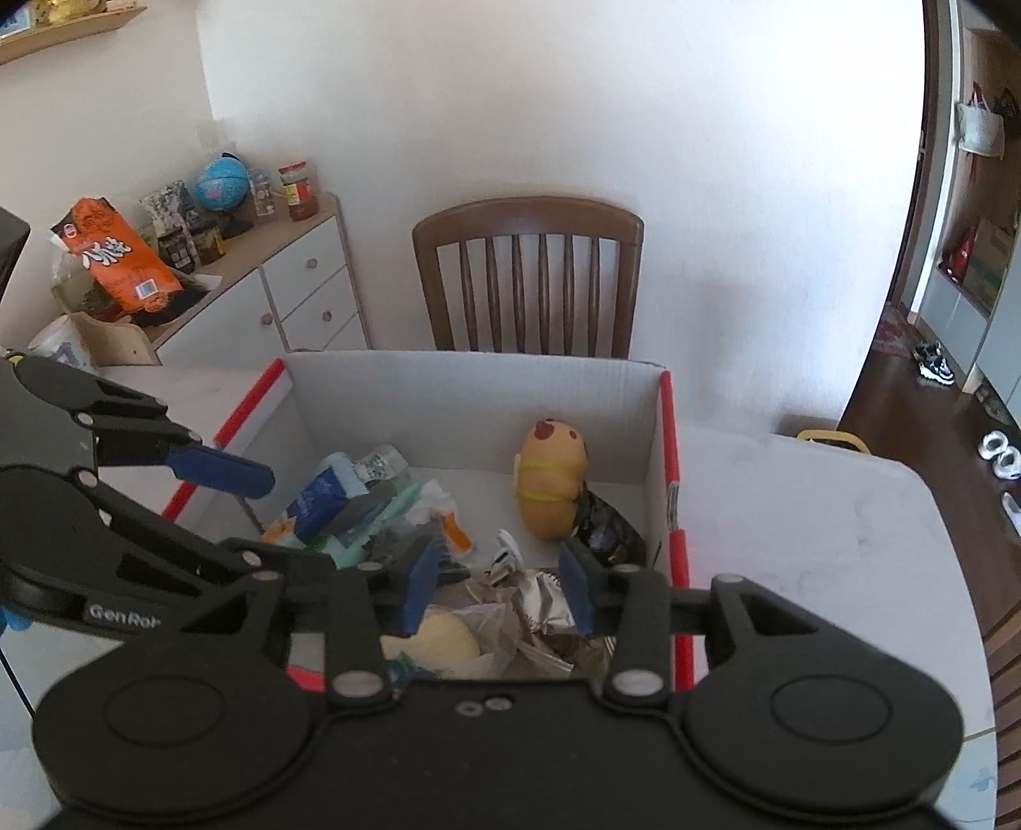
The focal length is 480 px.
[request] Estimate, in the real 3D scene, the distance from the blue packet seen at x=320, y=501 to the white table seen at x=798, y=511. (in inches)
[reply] 13.7 in
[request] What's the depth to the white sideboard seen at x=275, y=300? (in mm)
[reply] 839 mm
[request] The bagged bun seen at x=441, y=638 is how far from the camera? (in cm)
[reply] 22.2 cm
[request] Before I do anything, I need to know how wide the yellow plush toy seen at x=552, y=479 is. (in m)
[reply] 0.044 m
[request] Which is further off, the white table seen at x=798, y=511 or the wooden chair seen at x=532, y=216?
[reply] the wooden chair
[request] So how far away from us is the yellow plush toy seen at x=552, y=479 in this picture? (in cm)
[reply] 29.0 cm
